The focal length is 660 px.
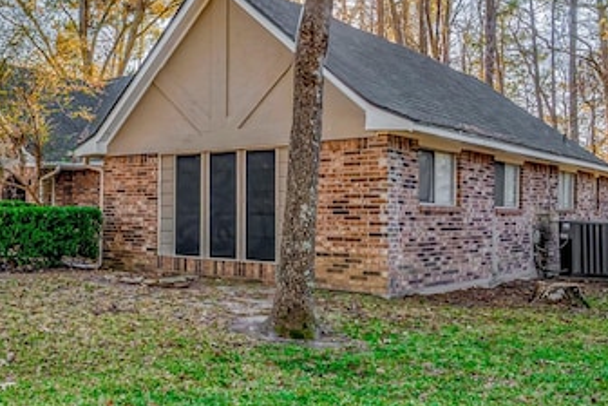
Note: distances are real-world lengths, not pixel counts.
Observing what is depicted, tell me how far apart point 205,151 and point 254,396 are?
7140mm

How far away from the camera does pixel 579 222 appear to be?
1280 cm

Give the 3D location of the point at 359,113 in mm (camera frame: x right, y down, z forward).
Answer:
(748, -1259, 9333)

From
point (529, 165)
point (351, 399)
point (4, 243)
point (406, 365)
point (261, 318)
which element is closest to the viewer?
point (351, 399)

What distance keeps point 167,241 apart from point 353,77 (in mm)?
4584

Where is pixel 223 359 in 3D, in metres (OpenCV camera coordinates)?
(-0.65, 1.23, 5.28)

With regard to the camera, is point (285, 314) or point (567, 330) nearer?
point (285, 314)

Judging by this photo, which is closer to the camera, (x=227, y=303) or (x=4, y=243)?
(x=227, y=303)

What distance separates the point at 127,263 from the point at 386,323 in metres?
6.52

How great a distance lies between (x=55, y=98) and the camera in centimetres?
1429

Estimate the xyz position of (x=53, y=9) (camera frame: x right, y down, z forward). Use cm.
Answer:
(-788, -606, 1965)

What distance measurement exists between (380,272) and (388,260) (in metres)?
0.20

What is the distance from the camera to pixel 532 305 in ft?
30.7

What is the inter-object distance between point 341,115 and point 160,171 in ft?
12.7

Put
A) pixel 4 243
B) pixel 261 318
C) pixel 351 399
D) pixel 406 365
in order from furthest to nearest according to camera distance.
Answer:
pixel 4 243
pixel 261 318
pixel 406 365
pixel 351 399

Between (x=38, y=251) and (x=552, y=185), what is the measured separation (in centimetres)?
1053

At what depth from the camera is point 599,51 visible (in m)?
25.4

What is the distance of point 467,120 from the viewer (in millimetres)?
11465

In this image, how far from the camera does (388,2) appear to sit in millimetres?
23359

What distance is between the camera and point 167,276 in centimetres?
1107

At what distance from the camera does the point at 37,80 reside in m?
13.0

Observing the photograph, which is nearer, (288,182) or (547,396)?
(547,396)

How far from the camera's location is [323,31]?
5981mm
